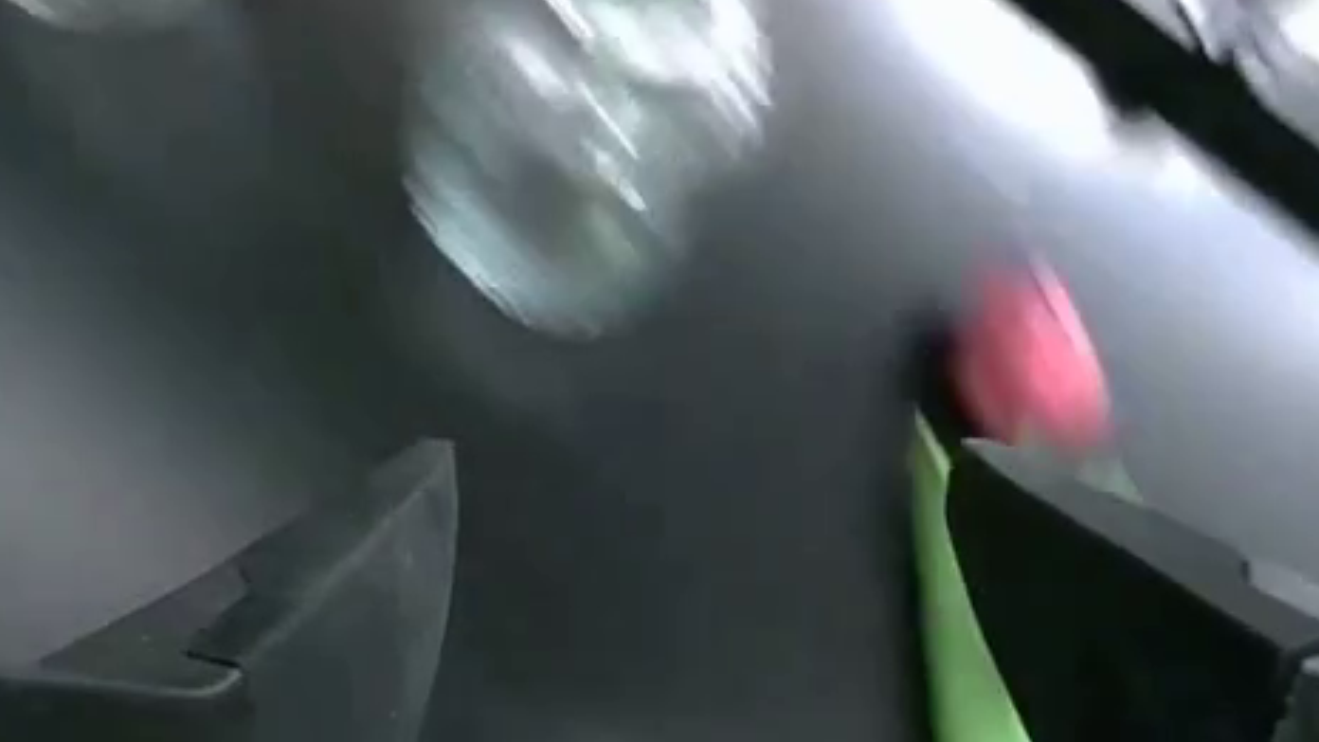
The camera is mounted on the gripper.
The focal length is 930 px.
the pink tulip, width
A: 13.3 cm B: 7.0 cm C: 1.9 cm D: 3.6 cm
Answer:
D
What depth does the camera see the pink tulip at?
A: 15.2 cm B: 34.7 cm C: 10.1 cm D: 23.0 cm
Answer:
D
